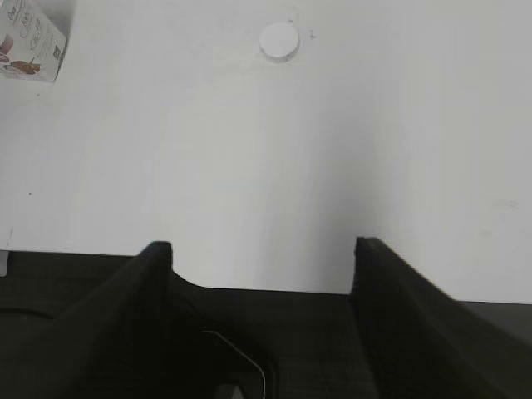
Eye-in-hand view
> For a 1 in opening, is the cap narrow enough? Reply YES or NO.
NO.
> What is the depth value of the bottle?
14.5 in.
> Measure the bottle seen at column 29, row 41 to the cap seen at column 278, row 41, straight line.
9.0 in.
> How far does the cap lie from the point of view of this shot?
16.2 in.
